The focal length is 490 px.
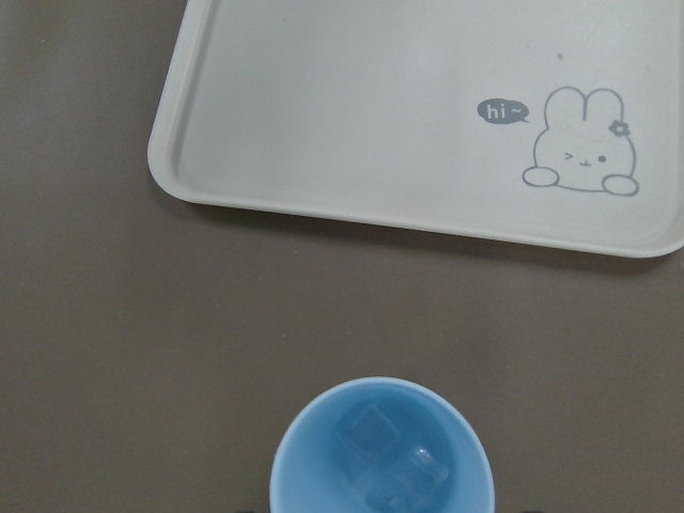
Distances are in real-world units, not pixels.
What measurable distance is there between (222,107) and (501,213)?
0.180 metres

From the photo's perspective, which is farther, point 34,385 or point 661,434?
point 34,385

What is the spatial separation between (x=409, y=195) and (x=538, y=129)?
0.267 ft

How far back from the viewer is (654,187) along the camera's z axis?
0.865 ft

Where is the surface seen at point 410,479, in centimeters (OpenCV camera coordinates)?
(3.1, 10.4, 22.9)

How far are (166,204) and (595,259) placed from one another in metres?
0.245

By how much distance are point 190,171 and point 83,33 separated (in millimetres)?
136

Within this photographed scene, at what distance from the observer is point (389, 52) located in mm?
303

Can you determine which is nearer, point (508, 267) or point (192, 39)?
point (508, 267)

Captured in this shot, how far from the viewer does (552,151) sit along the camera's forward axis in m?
0.276

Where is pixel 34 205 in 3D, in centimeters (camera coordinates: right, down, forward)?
(-19.4, -3.1, 30.9)

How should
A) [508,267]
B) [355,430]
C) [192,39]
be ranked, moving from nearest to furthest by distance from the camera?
1. [355,430]
2. [508,267]
3. [192,39]

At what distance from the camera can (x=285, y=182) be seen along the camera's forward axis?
0.291 metres

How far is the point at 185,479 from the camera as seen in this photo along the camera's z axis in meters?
0.259

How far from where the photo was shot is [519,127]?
0.281m

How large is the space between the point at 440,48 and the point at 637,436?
23.7 centimetres

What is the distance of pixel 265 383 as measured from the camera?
0.870 feet

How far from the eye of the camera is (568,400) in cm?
24.5

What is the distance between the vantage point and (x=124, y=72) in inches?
12.79

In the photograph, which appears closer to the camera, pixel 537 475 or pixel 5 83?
pixel 537 475

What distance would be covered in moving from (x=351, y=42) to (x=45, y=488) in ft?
1.021

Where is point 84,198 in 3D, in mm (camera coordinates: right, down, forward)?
(-160, -35, 306)

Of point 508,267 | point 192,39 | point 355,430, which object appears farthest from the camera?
point 192,39
